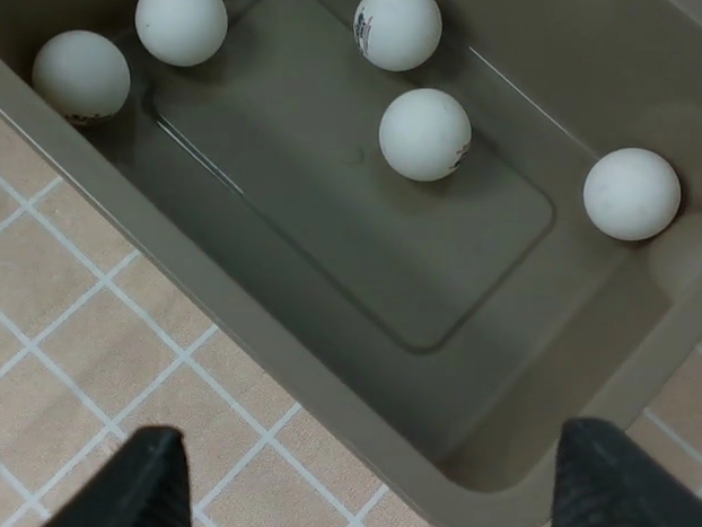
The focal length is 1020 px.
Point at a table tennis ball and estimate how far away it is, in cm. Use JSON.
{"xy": [181, 19], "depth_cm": 44.9}
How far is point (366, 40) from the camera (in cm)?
45.8
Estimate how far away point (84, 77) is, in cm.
42.9
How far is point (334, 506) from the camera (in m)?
0.404
